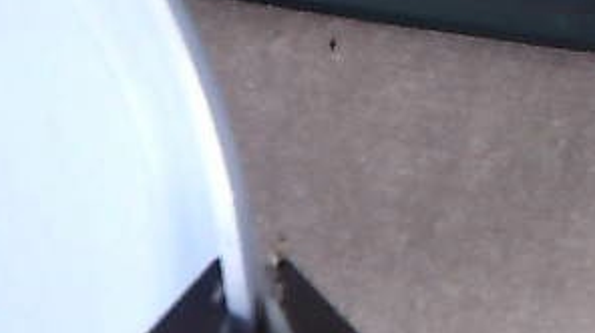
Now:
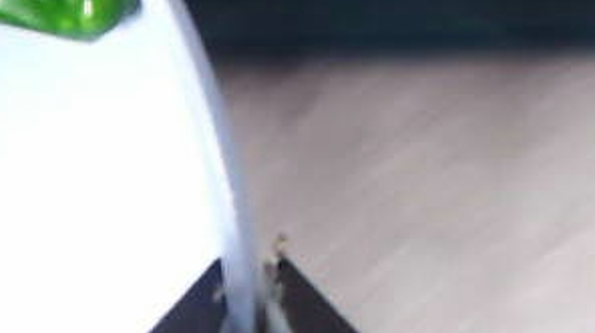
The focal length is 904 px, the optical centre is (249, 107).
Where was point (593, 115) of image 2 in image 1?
[525, 80]
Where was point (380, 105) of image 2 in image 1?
[387, 52]
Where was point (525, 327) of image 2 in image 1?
[453, 205]
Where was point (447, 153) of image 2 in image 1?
[425, 89]
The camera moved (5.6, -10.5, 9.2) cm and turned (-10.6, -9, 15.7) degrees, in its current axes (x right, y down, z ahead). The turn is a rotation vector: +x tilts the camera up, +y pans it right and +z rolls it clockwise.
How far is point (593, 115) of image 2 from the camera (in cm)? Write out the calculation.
Same point in image 1: (525, 80)
Lens distortion: small
Corrected for the turn = (525, 80) rotated by (10.6, 9, -15.7) degrees = (656, -198)
Disparity in y = -198 - 115 = -313 px
Pixels from centre = -198 - 107 = -305 px
Depth = (focal length * move down - pixels from centre * move ahead) / disparity = (904 * (-10.5) - (-305) * 9.2) / (-313) = (-9492 - (-2806)) / (-313) = -6686 / (-313) = 21.4 cm
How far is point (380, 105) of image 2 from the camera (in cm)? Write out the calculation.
Same point in image 1: (387, 52)
Lens distortion: small
Corrected for the turn = (387, 52) rotated by (10.6, 9, -15.7) degrees = (497, -182)
Disparity in y = -182 - 105 = -287 px
Pixels from centre = -182 - 107 = -289 px
Depth = (focal length * move down - pixels from centre * move ahead) / disparity = (904 * (-10.5) - (-289) * 9.2) / (-287) = (-9492 - (-2658.8)) / (-287) = -6833.2 / (-287) = 23.8 cm
